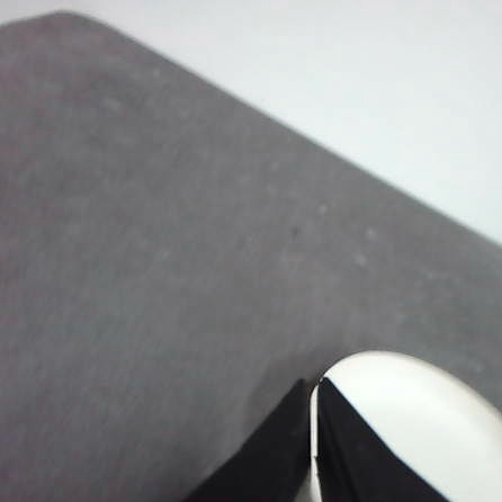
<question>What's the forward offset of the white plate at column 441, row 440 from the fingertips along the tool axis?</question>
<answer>19.4 centimeters</answer>
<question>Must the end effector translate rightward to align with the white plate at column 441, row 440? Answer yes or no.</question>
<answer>yes</answer>
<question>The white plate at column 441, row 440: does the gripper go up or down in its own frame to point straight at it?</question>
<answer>down</answer>
